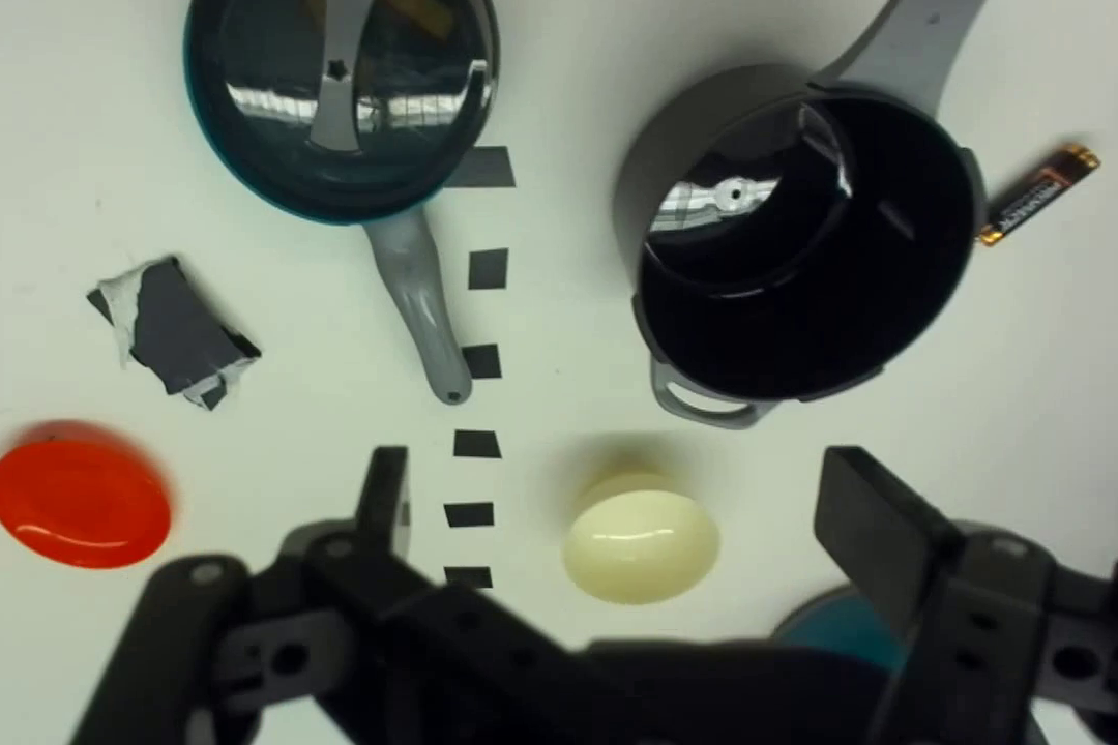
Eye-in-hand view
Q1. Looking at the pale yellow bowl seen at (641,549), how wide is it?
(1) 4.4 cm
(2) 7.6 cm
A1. 2

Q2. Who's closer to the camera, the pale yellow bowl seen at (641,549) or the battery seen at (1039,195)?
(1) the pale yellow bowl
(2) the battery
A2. 2

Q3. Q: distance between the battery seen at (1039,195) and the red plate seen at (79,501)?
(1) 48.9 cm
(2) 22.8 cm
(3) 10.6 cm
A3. 1

